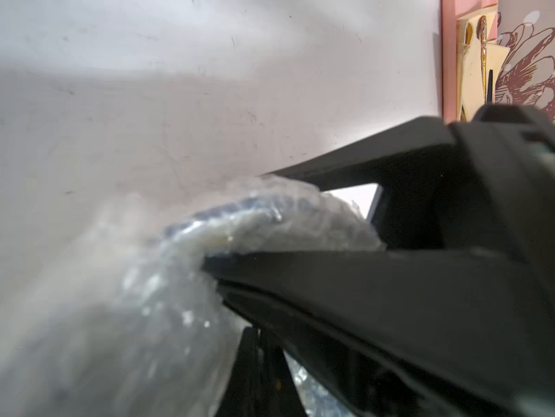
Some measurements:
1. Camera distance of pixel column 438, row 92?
Roughly 12.2 inches.
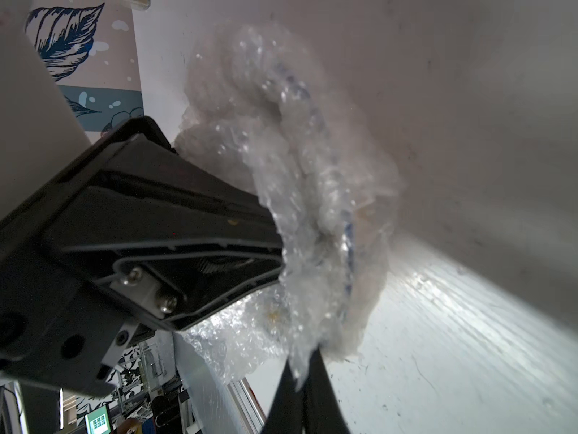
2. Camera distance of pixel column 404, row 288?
Roughly 4.8 inches.
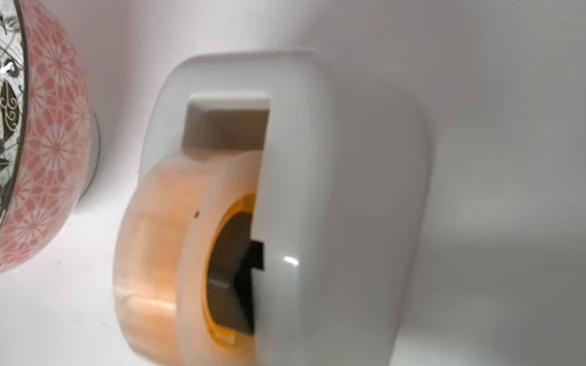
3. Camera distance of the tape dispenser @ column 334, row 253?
Roughly 3.9 inches.
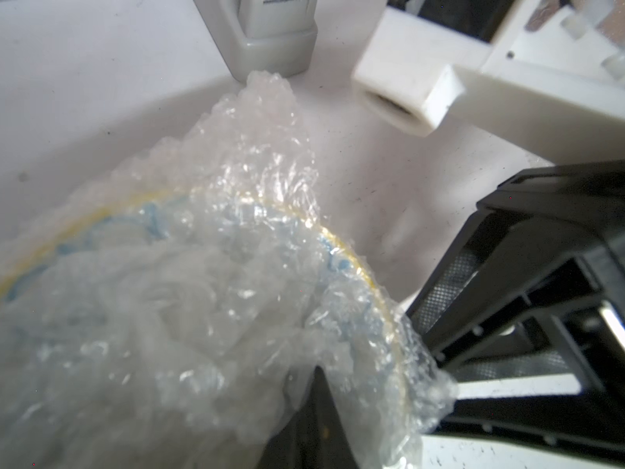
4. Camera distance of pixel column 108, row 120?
Roughly 4.8 inches.
